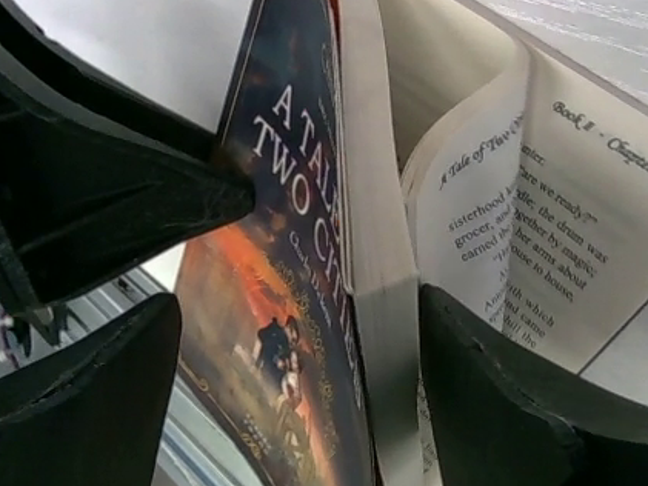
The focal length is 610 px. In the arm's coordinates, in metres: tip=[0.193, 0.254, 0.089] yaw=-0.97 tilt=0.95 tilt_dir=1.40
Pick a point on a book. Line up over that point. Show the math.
Book: at (508, 189)
Where the gripper would land: (440, 247)
Offset right in the picture ≈ 0.026 m
Offset up in the picture ≈ 0.024 m
Picture right, in the arm's axes = (cos(yaw), sin(yaw)) = (cos(-0.97), sin(-0.97)) = (0.565, -0.825)
Picture up, in the arm's axes = (-sin(yaw), cos(yaw)) = (0.825, 0.565)
Move = offset right × picture right + offset up × picture up = 0.026 × (0.565, -0.825) + 0.024 × (0.825, 0.565) = (0.034, -0.008) m
Goal = tip + move = (0.193, 0.254) + (0.034, -0.008) = (0.227, 0.246) m
Length of the move = √(0.034² + (-0.008)²) = 0.035 m
Lined up before moving (within 0.02 m)? 0.035 ≥ 0.02, so no
